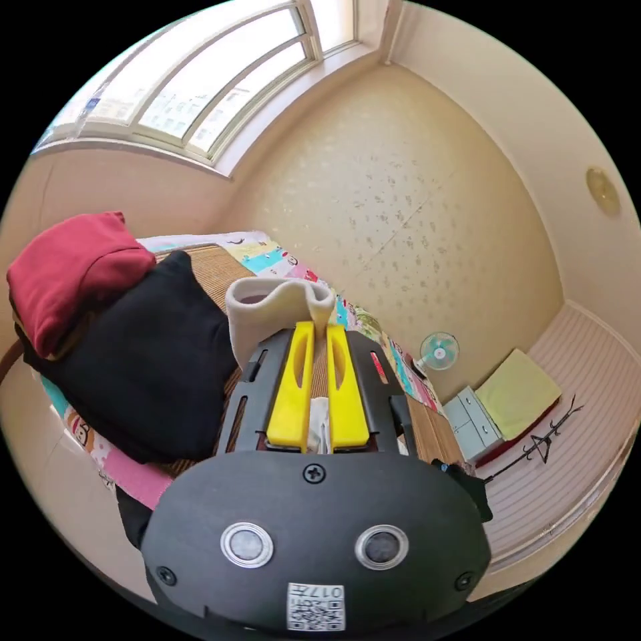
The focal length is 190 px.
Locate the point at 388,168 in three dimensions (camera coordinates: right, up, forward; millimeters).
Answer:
(622, 1518, 1362)

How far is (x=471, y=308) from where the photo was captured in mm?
1814

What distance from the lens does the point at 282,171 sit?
4.759 ft

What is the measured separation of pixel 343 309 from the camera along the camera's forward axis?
65.29 inches

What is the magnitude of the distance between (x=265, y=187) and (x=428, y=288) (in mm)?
1969

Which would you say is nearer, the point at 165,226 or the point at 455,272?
the point at 165,226

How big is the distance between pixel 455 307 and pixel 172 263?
2.386m

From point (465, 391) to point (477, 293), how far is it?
4.820 ft

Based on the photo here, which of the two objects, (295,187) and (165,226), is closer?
(165,226)

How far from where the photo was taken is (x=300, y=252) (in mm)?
1782

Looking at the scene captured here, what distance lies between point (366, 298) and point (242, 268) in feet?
4.278

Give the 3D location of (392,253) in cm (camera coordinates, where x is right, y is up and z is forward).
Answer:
(68.5, 72.7, 170.5)

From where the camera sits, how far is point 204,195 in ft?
3.870

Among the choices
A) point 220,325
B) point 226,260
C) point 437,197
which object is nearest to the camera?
point 220,325

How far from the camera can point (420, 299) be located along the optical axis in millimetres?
1855

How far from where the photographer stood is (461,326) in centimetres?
191.9

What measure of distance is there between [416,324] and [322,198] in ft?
5.376

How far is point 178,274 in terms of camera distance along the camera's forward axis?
34.7cm

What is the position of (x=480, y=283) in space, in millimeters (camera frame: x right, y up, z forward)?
(1797, 503, 1682)

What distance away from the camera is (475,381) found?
7.316 feet

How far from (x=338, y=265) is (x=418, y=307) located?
978 millimetres

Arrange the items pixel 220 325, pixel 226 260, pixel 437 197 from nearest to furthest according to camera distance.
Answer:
1. pixel 220 325
2. pixel 226 260
3. pixel 437 197
